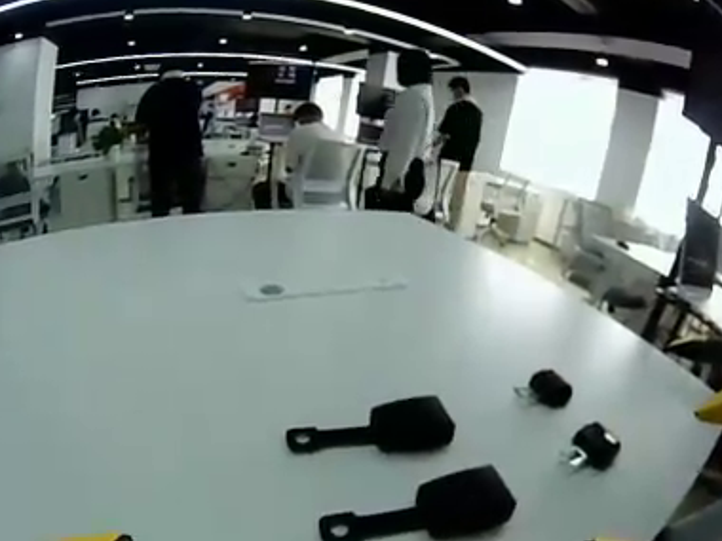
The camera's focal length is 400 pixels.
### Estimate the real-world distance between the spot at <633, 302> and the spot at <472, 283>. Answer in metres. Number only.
1.926

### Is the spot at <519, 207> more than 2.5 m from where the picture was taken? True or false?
True.

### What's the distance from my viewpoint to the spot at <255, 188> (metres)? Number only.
3.146

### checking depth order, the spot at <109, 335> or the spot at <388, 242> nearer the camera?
spot at <109, 335>

